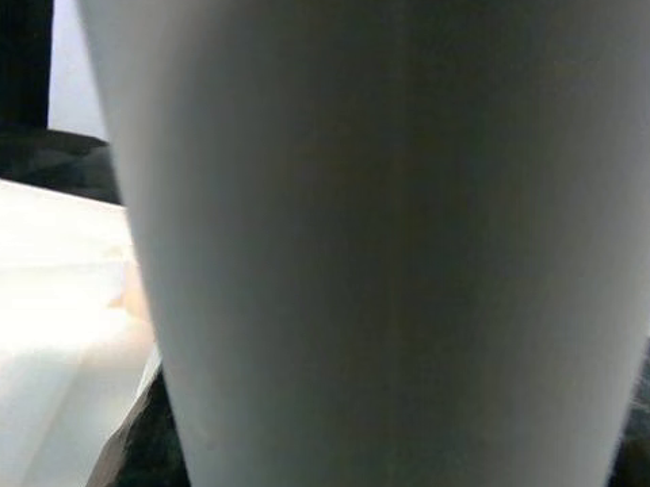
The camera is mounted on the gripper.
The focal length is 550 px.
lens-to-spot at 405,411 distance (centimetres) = 5.3
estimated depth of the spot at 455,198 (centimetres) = 4.6
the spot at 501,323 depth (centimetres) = 5.1
